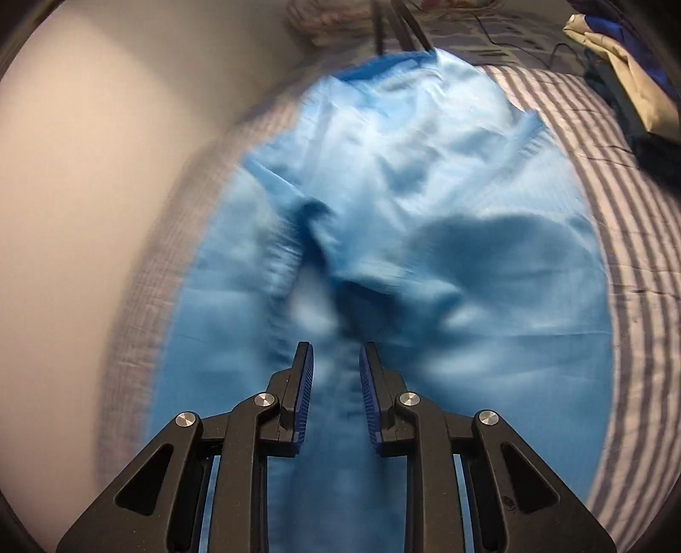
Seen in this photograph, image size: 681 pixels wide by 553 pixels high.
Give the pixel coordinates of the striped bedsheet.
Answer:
[638,263]

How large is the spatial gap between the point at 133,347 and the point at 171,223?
21.1 centimetres

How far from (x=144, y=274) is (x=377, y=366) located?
0.421 metres

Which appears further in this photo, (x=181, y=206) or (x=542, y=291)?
(x=181, y=206)

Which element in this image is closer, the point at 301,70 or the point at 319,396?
the point at 319,396

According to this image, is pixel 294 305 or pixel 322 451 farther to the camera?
pixel 294 305

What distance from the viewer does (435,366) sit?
11.9 centimetres

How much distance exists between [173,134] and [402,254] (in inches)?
20.71

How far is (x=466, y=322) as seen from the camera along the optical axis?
0.120 metres

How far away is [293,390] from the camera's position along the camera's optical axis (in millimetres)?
86

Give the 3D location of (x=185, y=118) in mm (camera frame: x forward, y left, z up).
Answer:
(411, 311, 346)

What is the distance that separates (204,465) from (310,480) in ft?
0.270

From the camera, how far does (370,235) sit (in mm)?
160

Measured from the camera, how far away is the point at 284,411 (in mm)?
76

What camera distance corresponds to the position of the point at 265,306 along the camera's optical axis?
179 millimetres

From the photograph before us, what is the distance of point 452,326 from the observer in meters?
0.121

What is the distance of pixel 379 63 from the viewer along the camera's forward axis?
10.67 inches

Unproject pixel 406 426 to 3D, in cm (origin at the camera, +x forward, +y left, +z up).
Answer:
(7.0, -2.2, -4.3)
